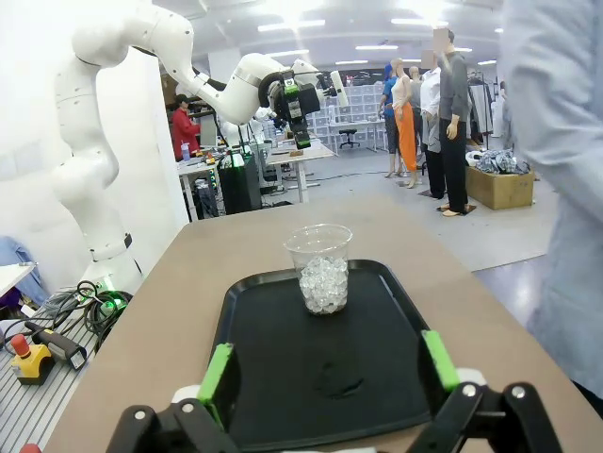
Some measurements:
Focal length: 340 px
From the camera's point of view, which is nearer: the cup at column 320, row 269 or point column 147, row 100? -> the cup at column 320, row 269
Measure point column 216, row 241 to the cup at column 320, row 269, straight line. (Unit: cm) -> 43.8 cm
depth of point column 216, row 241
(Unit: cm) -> 80.0 cm
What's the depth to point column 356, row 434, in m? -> 0.259 m
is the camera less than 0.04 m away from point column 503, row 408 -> no
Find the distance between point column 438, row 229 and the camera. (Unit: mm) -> 2891 mm
